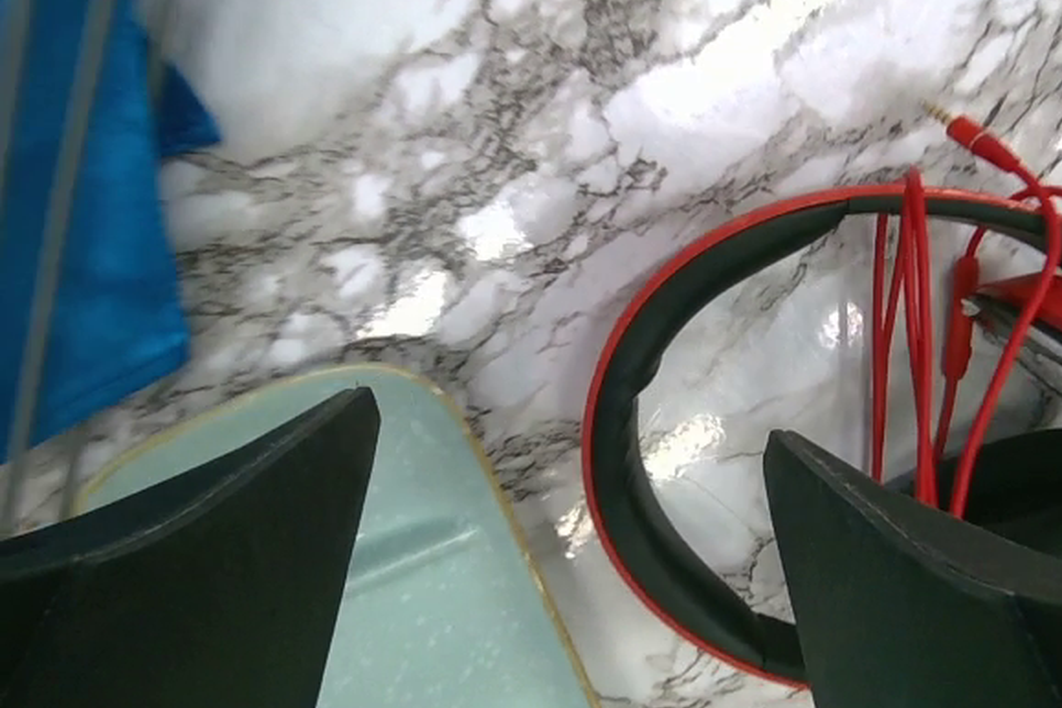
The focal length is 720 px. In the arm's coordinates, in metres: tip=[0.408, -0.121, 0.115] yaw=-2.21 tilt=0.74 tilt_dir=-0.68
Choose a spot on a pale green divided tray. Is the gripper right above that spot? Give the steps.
Pale green divided tray: pixel (453, 659)
Spot straight below the gripper: (561, 373)
Error right in the picture ≈ -0.038 m
Error up in the picture ≈ -0.101 m
Picture right, in the arm's axes = (cos(yaw), sin(yaw)) = (cos(-2.21), sin(-2.21)) = (-0.597, -0.803)
Picture up, in the arm's axes = (-sin(yaw), cos(yaw)) = (0.803, -0.597)
Move = error right × picture right + error up × picture up = -0.038 × (-0.597, -0.803) + (-0.101) × (0.803, -0.597) = (-0.058, 0.091) m
Target = tip + move = (0.408, -0.121) + (-0.058, 0.091) = (0.350, -0.030) m
Distance to move = √((-0.058)² + 0.091²) = 0.108 m
Lined up (within 0.02 m)? 0.108 ≥ 0.02, so no
